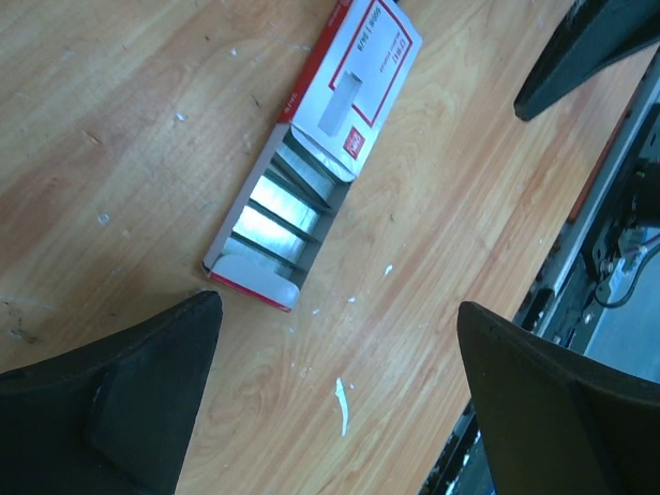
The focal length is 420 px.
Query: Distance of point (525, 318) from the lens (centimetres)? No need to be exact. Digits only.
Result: 33
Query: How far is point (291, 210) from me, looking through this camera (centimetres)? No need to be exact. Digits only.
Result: 16
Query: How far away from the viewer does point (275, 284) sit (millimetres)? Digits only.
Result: 157
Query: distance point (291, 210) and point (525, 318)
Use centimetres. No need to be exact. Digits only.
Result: 25
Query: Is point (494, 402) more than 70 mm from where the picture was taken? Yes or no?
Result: yes
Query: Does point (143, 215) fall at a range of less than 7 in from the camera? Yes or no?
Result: yes
